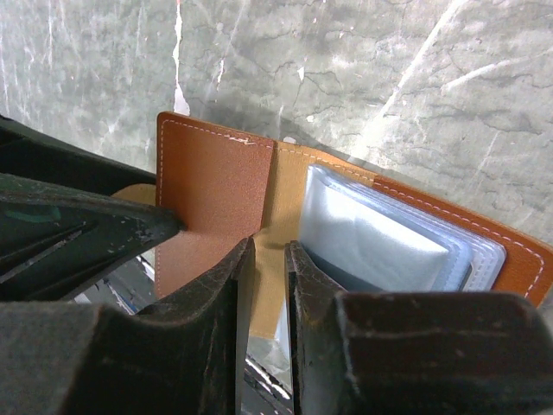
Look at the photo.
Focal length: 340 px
Pixel <314, 117> sits 0.133 m from the camera.
Of pixel <257, 343> and pixel <24, 167>, the one nearer the lens is pixel <24, 167>.
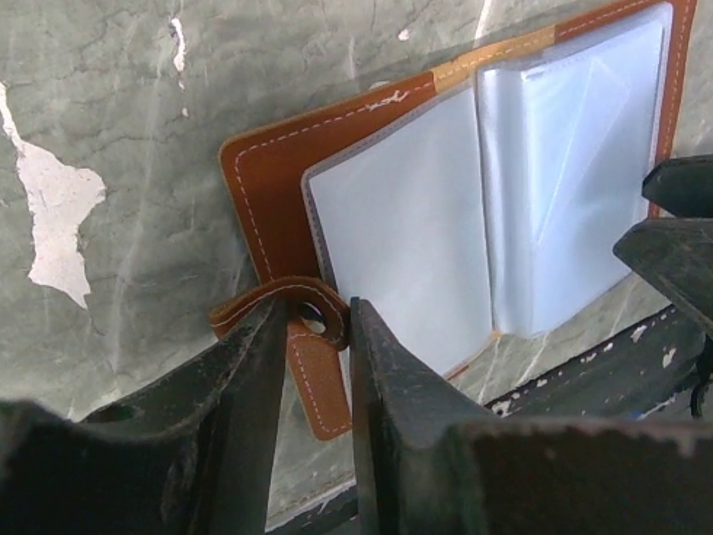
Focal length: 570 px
Pixel <563, 292> sits 0.196 m from the camera.
Of pixel <258, 130> and pixel <539, 122>, the one nearer the lens is pixel <258, 130>.
